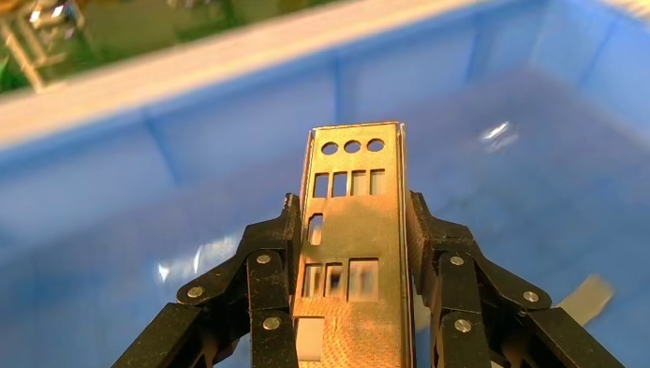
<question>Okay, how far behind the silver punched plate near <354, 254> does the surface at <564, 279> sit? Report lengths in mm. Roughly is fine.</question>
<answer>82 millimetres</answer>
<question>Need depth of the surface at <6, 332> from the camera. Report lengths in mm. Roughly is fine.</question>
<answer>254 millimetres</answer>
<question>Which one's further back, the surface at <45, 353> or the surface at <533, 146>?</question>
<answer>The surface at <533, 146></answer>
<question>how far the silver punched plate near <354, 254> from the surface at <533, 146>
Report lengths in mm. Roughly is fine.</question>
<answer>231 millimetres</answer>
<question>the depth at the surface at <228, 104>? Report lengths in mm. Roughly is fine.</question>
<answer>296 millimetres</answer>
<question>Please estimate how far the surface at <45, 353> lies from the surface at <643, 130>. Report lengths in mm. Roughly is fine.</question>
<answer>449 millimetres</answer>
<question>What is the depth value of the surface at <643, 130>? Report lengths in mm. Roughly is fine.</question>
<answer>313 millimetres</answer>
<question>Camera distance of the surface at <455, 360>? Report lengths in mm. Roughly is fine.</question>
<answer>87 millimetres</answer>
